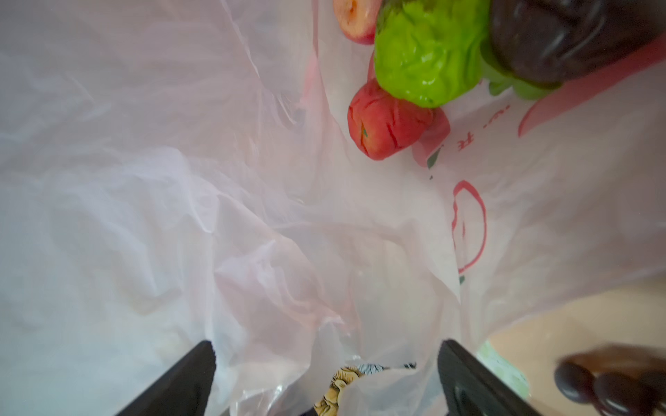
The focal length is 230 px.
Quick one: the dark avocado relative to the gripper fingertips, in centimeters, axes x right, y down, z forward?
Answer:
(9.0, -11.1, -1.1)
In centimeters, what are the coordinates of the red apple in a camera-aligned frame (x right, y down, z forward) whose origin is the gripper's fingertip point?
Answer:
(5.3, -12.7, 10.4)
